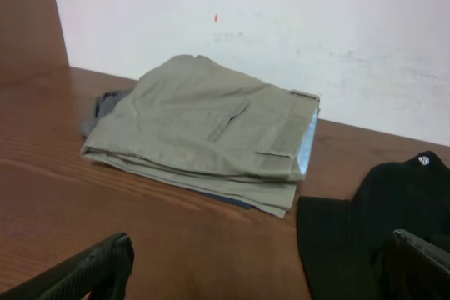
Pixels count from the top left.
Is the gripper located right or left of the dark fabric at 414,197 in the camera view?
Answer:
Left
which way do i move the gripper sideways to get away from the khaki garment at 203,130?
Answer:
Right
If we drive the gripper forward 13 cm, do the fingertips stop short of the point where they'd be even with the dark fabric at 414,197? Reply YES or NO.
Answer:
YES
